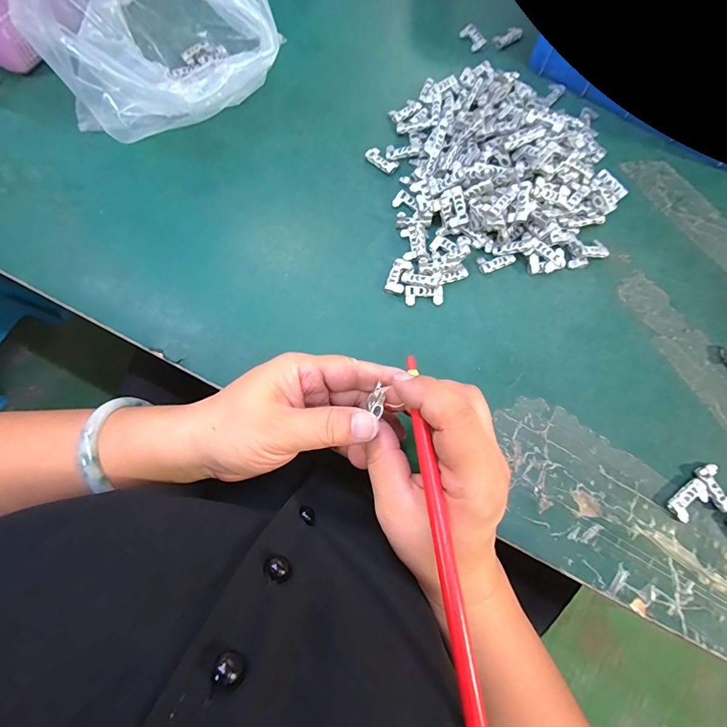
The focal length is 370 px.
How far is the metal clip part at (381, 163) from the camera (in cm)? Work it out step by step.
Edge pixels: (366, 151), (395, 171)
Real size ≈ 3.2 cm
Size in the image = √((395 - 366)² + (171 - 151)²) = 35 px
Depth = focal length · real size / size in the image = 370 · 3.2 / 35 = 33.8 cm
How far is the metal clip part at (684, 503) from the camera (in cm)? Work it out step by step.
Edge pixels: (704, 484), (673, 515)
Real size ≈ 3.1 cm
Size in the image = √((704 - 673)² + (515 - 484)²) = 44 px
Depth = focal length · real size / size in the image = 370 · 3.1 / 44 = 26.1 cm
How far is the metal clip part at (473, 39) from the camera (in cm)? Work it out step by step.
Edge pixels: (463, 27), (482, 48)
Real size ≈ 3.0 cm
Size in the image = √((482 - 463)² + (48 - 27)²) = 28 px
Depth = focal length · real size / size in the image = 370 · 3.0 / 28 = 39.6 cm
